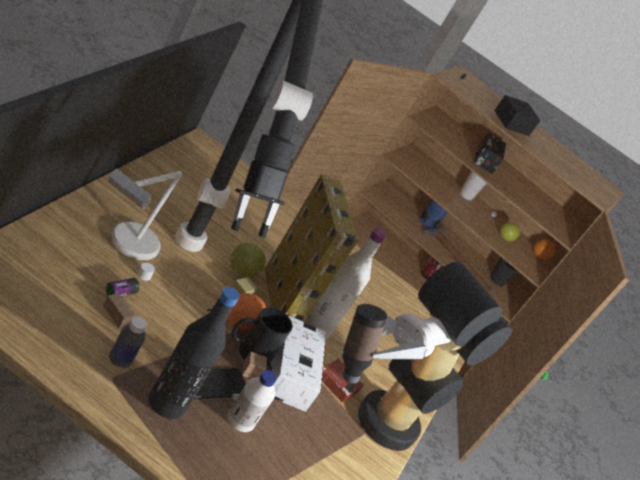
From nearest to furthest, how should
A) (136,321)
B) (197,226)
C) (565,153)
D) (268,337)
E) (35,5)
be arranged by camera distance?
(136,321)
(268,337)
(197,226)
(565,153)
(35,5)

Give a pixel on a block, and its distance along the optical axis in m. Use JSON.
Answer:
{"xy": [254, 365], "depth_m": 1.839}

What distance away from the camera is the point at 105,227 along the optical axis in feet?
6.563

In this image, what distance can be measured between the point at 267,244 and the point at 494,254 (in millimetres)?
1256

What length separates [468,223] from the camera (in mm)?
3027

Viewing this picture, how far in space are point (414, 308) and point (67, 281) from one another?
0.908 m

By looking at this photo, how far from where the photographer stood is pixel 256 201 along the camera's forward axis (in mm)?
2355

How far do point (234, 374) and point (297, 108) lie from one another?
583mm

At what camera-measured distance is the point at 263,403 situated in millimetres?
1698

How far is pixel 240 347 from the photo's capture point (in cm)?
190.4

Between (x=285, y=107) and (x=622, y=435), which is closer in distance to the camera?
(x=285, y=107)

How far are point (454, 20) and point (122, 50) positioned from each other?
150.2cm

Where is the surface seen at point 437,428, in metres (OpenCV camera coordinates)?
(0.387, 0.620, 2.992)

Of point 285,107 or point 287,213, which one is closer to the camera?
point 285,107

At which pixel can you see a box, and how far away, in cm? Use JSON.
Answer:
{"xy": [311, 250], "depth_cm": 193.8}

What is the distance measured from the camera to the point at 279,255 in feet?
6.863

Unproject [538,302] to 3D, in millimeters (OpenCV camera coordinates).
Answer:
(695, 199, 2893)

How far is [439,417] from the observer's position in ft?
9.969

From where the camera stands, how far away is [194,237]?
206.3cm
